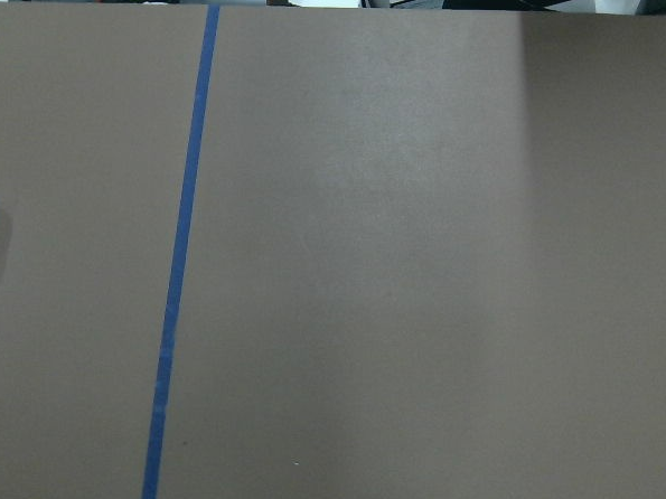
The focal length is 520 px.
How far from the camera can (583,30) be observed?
0.416 metres

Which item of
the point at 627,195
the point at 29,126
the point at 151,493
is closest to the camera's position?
the point at 151,493

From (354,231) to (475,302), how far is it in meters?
0.101

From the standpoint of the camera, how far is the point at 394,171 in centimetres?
39.4

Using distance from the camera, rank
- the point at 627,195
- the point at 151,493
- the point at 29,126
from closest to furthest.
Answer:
the point at 151,493
the point at 627,195
the point at 29,126

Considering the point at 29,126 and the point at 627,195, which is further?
the point at 29,126

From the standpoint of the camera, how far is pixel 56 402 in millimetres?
361

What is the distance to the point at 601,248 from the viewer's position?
0.376m

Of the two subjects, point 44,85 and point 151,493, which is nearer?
point 151,493

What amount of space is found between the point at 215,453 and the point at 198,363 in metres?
0.062

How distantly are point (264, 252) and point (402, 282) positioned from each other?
10.3 cm

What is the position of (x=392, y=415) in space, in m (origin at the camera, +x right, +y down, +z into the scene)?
(0.040, 0.113, 0.353)

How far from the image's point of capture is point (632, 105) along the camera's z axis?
1.315ft

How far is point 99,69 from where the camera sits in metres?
0.420

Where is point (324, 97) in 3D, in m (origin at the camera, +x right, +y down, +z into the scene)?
(-0.007, -0.120, 0.409)

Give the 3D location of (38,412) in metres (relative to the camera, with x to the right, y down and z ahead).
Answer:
(-0.206, 0.114, 0.360)

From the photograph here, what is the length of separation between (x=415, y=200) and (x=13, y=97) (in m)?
0.334

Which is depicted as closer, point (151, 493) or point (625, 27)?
point (151, 493)

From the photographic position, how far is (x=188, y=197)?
0.393m

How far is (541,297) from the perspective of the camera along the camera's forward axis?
1.212 ft

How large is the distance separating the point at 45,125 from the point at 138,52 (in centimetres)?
9.5

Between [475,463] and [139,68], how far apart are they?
391mm

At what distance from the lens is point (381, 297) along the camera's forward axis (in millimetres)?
372
